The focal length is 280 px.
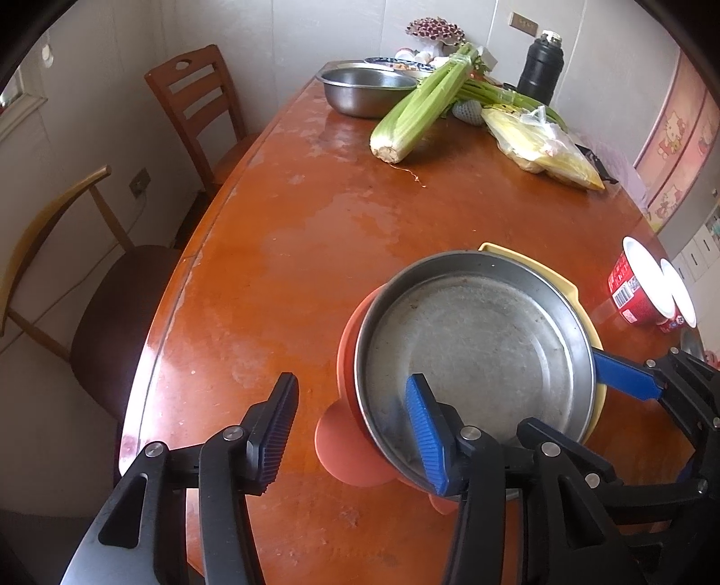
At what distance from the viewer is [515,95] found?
356 millimetres

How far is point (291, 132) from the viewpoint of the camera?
32.6 centimetres

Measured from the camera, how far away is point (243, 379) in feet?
0.523

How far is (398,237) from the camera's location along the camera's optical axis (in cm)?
22.6

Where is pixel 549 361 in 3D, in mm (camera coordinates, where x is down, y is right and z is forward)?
(31, 112, 129)

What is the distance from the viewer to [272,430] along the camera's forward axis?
0.262ft

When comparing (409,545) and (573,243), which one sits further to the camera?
(573,243)

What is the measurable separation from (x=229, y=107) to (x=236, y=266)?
103.9 centimetres

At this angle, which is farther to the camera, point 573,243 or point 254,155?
point 254,155

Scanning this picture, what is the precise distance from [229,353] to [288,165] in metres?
0.219

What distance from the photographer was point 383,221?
0.235 metres

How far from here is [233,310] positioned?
0.184m

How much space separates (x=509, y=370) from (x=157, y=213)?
1.205 metres

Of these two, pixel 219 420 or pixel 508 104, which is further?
pixel 508 104

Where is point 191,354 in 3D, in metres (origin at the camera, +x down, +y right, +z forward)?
(0.032, -0.112, 0.164)

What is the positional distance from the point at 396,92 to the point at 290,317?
13.44 inches

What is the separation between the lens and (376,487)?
132mm

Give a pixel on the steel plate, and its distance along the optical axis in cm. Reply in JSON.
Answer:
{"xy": [477, 347], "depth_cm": 13.7}
